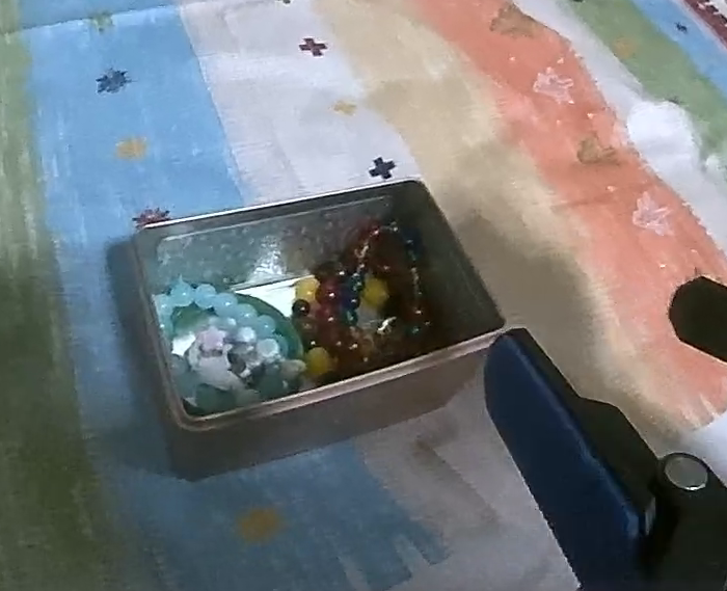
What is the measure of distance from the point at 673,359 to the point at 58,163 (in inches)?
15.18

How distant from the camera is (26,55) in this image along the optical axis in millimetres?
358

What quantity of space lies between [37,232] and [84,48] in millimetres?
155

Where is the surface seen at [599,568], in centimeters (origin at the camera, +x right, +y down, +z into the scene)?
(3.4, 3.9, 8.0)

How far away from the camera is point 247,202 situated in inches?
13.76

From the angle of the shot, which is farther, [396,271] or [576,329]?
[576,329]

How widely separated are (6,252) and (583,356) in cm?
31.5

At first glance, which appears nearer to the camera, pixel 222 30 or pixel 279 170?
pixel 279 170

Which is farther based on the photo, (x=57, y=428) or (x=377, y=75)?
(x=377, y=75)

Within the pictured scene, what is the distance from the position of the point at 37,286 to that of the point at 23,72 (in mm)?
166

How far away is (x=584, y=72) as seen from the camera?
496 millimetres

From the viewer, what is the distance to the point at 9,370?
25.9cm

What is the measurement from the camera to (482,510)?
0.865ft

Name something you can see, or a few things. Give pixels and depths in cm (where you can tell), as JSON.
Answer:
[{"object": "light blue bead bracelet", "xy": [216, 307]}, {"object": "open metal tin", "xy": [465, 318], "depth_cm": 28.9}, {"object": "striped cloth", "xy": [112, 58], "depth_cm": 37.6}]

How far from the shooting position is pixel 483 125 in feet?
1.41

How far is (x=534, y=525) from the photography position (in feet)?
0.85

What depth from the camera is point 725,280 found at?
412 millimetres

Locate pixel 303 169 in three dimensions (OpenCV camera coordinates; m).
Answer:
(-0.035, -0.074, 0.370)
